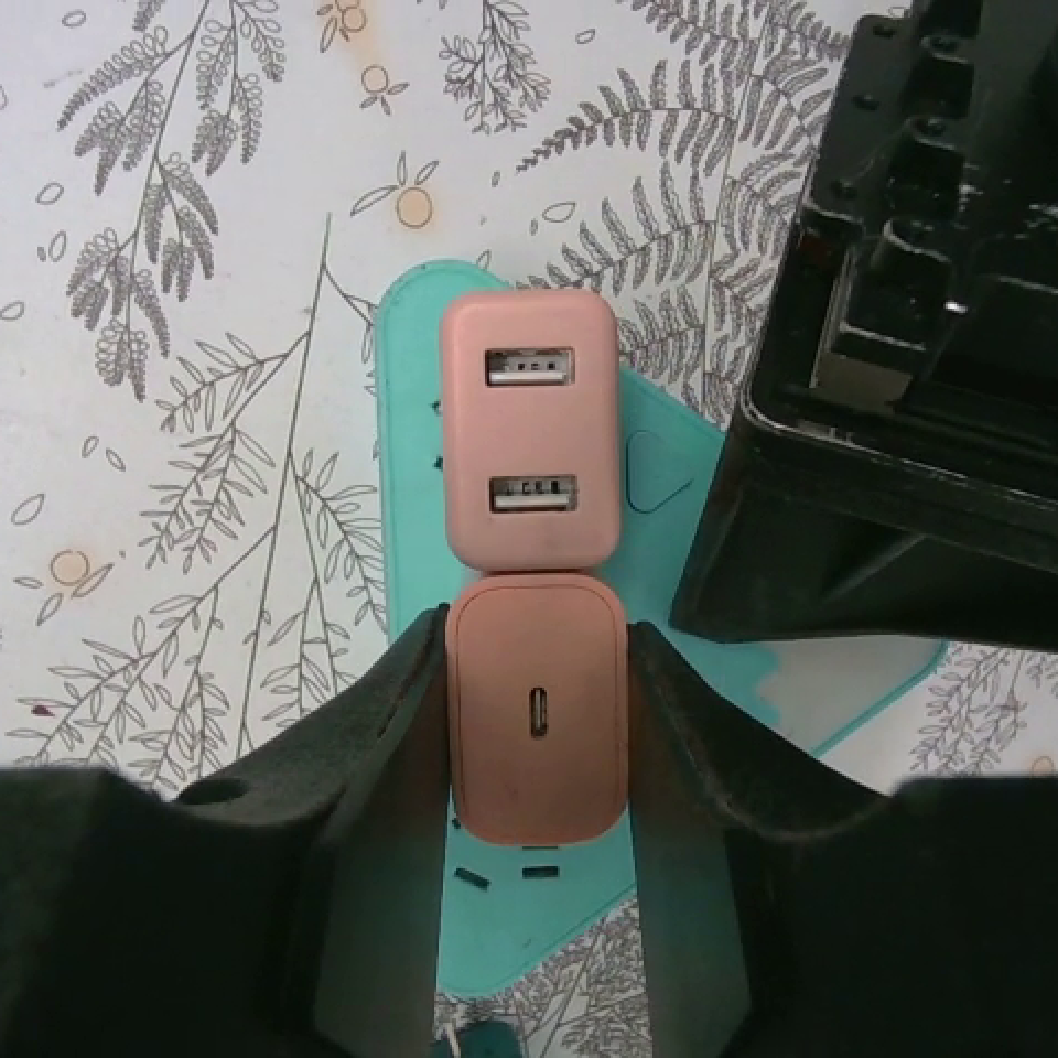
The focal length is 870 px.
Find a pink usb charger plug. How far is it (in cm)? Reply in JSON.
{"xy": [536, 633], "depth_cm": 13.0}
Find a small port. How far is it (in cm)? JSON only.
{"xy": [508, 364], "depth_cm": 12.6}
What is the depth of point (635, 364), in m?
0.210
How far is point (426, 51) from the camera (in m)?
0.190
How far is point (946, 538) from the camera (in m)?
0.100
